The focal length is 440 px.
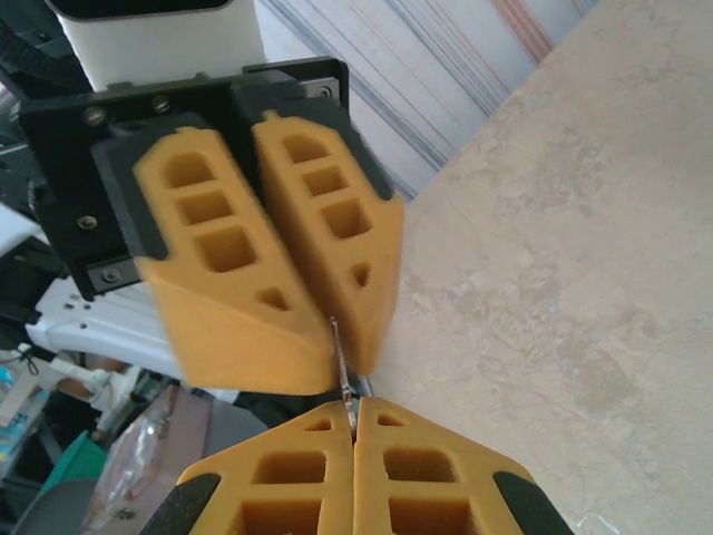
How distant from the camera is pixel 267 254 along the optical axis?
0.286 feet

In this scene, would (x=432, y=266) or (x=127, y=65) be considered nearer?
(x=127, y=65)

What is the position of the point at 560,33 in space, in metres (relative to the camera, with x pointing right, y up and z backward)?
(0.314, 0.350, -0.659)

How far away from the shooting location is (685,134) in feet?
1.25

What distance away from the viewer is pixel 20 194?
0.710 feet

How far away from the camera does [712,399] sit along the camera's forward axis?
269 mm

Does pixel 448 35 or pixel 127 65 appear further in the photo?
pixel 448 35

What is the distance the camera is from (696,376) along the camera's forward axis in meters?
0.28

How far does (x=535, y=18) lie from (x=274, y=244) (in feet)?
2.36

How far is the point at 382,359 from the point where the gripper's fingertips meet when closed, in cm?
44.6

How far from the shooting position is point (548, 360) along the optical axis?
0.36 m

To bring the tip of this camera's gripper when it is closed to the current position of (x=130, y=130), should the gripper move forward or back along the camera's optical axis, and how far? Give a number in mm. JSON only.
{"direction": "forward", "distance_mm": 17}

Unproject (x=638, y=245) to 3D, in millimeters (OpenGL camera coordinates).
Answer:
(235, 16, -358)

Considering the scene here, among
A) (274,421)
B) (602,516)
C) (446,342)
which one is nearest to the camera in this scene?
(602,516)

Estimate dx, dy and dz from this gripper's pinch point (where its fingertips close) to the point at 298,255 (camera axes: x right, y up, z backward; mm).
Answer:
(-14, 36, -11)

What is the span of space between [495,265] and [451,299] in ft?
0.20

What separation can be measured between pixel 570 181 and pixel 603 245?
10.0 cm

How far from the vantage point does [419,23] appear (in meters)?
0.62

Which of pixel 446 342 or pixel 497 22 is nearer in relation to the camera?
pixel 446 342

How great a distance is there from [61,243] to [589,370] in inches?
13.75

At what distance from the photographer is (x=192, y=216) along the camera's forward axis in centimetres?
9.3

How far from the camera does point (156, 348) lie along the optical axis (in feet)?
1.32

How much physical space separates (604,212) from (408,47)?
15.20 inches

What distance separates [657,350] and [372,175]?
30.1 cm

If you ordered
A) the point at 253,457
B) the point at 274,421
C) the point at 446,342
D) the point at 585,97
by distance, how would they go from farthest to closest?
the point at 585,97, the point at 446,342, the point at 274,421, the point at 253,457

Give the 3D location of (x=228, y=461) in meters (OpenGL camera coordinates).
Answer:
(-0.019, -0.030, -0.067)

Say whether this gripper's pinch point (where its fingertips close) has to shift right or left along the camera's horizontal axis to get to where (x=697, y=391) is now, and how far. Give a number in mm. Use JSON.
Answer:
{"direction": "right", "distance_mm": 218}
